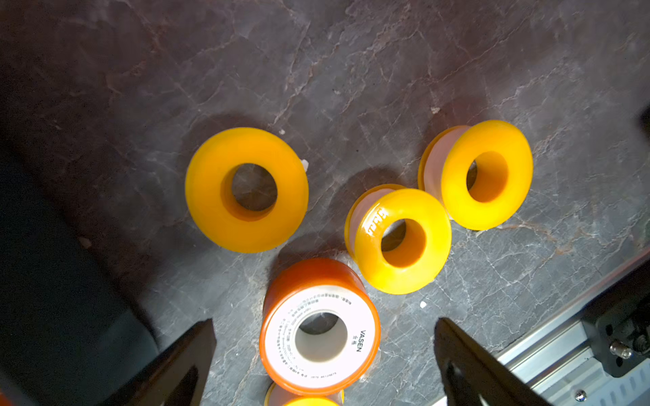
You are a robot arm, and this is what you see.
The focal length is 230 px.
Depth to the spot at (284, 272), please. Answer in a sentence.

It's 14.4 cm away.

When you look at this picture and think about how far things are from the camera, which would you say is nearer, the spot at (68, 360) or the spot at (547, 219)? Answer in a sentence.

The spot at (68, 360) sits closer.

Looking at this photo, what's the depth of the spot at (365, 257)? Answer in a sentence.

That's 12.6 cm.

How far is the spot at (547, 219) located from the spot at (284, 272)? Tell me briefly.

About 19.5 cm apart.

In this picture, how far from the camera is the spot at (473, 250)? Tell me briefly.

16.4 cm or so.

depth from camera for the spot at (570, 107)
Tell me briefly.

Close to 15.6 cm.

